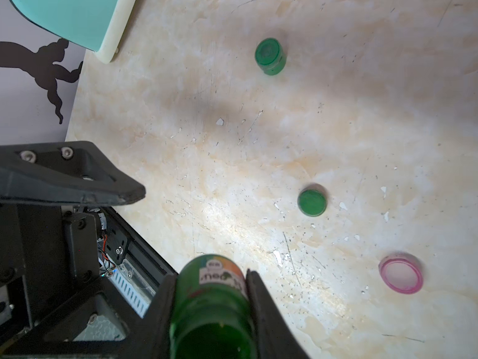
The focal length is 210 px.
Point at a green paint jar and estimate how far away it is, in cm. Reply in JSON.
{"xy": [223, 326], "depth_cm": 6.3}
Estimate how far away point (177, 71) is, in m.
0.381
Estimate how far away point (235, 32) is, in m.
0.322
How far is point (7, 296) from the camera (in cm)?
12.2
